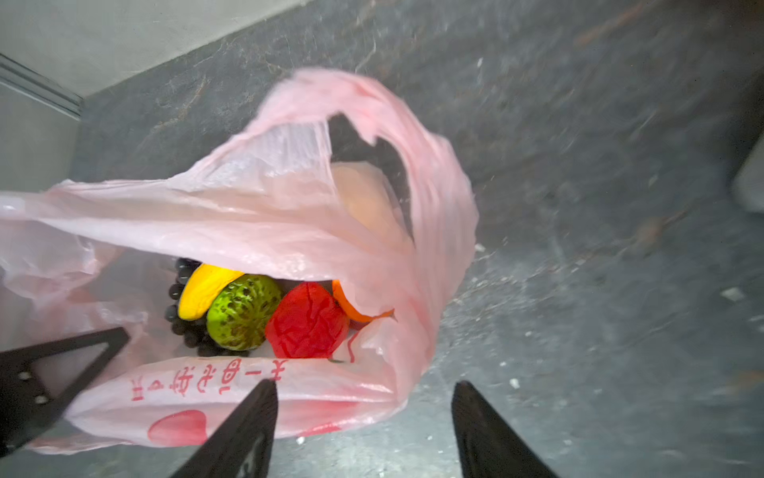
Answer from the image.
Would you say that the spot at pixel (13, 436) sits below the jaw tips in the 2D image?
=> yes
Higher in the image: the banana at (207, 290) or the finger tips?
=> the banana at (207, 290)
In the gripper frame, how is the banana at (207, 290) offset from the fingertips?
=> 0.140 meters to the left, then 0.059 meters down, then 0.137 meters forward
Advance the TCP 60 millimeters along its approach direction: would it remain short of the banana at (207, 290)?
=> yes
